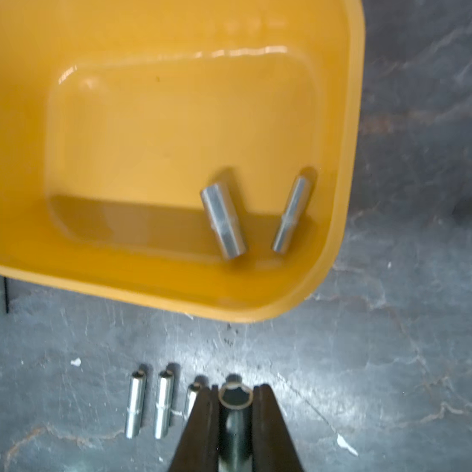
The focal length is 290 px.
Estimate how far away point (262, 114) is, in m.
0.19
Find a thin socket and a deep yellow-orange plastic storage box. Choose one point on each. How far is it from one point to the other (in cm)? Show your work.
Thin socket: pixel (218, 203), depth ≈ 18.4 cm
Deep yellow-orange plastic storage box: pixel (132, 93), depth ≈ 21.5 cm
Gap across the image ≈ 10.4 cm
Depth gap = 21.5 - 18.4 = 3.1 cm
Straight-line distance = sqrt(gap across the image^2 + depth gap^2) = sqrt(10.4^2 + 3.1^2) = 10.9 cm
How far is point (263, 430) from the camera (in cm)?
7.2
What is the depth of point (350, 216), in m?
0.18
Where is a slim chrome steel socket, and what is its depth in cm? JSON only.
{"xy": [138, 377], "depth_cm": 22.4}
